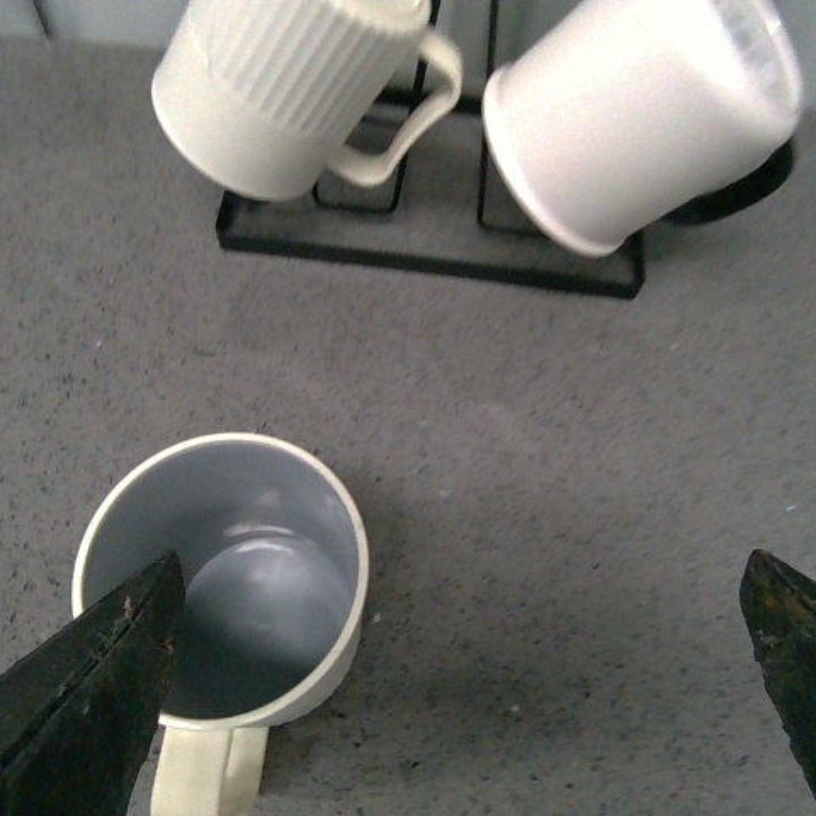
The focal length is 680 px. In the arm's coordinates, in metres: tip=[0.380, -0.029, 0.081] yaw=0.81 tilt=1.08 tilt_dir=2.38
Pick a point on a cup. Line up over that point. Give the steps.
Cup: pixel (264, 85)
Where the gripper would land: (404, 731)
Gap right in the picture ≈ -0.058 m
Gap up in the picture ≈ 0.200 m
Picture right, in the arm's axes = (cos(yaw), sin(yaw)) = (cos(0.81), sin(0.81)) = (0.689, 0.724)
Picture up, in the arm's axes = (-sin(yaw), cos(yaw)) = (-0.724, 0.689)
Move = gap right × picture right + gap up × picture up = -0.058 × (0.689, 0.724) + 0.200 × (-0.724, 0.689) = (-0.185, 0.096) m
Target = tip + move = (0.380, -0.029) + (-0.185, 0.096) = (0.195, 0.067) m
Length of the move = √((-0.185)² + 0.096²) = 0.208 m
Lined up to begin with (within 0.02 m)? 0.208 ≥ 0.02, so no
